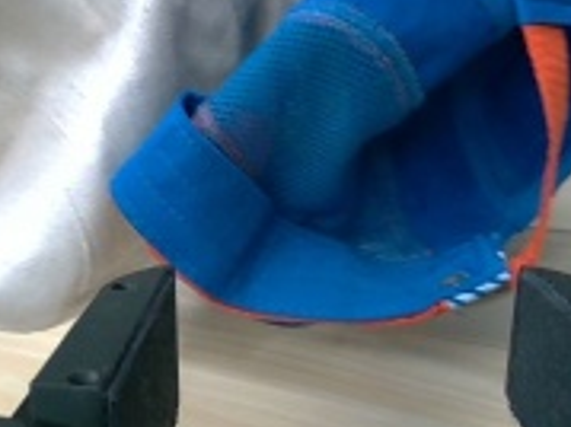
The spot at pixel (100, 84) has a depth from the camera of 20.2 centimeters.
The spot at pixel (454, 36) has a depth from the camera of 19.3 centimeters.
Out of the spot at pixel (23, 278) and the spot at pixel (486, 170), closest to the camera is the spot at pixel (23, 278).
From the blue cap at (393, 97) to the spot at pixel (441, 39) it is 2.0 centimeters.
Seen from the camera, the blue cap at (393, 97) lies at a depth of 19.0 centimeters.
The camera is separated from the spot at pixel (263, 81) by 18.4 centimeters.
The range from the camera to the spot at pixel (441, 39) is 19.1 centimeters.
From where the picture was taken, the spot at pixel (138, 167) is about 18.5 centimeters away.
